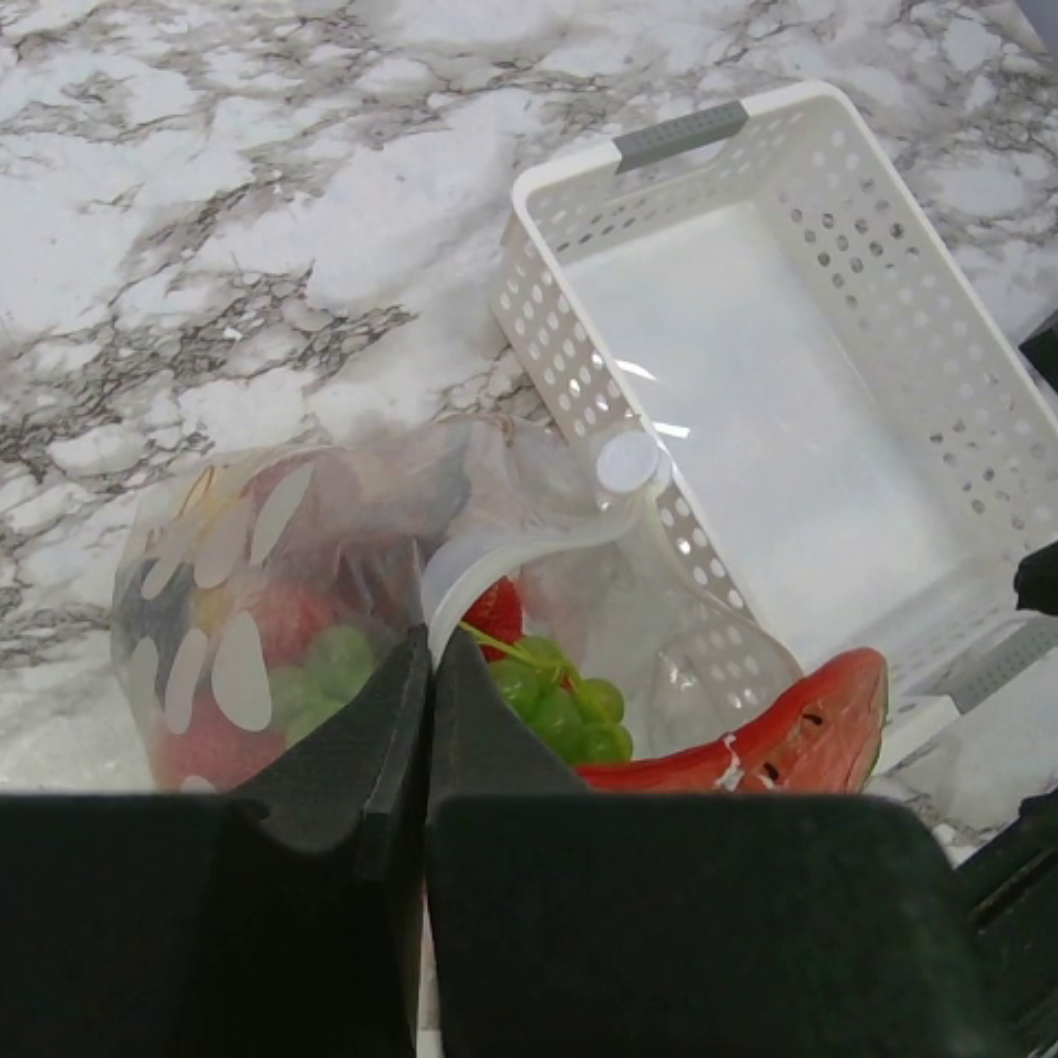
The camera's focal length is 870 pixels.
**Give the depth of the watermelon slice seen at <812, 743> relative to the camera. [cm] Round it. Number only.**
23

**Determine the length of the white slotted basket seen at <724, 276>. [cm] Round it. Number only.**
30

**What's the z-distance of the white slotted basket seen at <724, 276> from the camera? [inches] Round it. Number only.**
20

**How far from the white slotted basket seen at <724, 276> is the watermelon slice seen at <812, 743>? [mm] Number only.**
342

